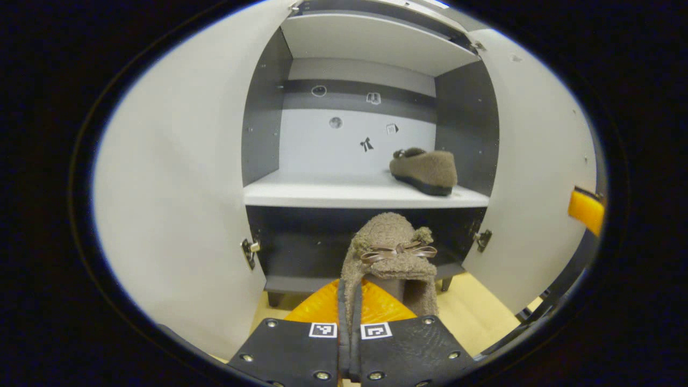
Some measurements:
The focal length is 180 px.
From the lens, pixel (343, 248) is about 433 millimeters away.
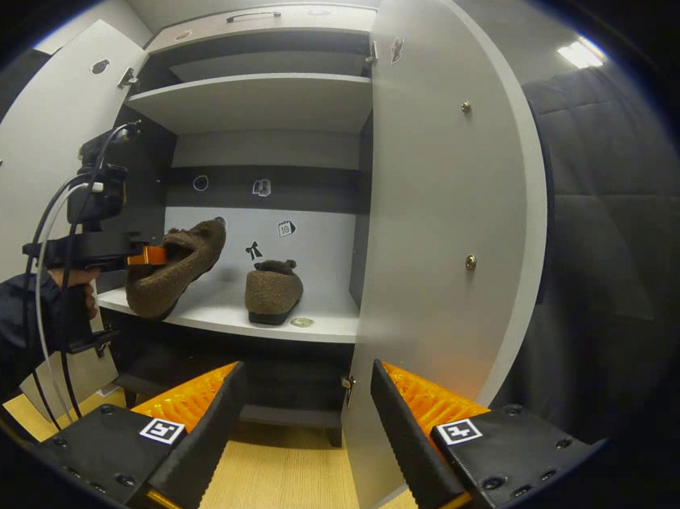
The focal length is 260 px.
From the lens, pixel (300, 356) is about 580 millimeters away.
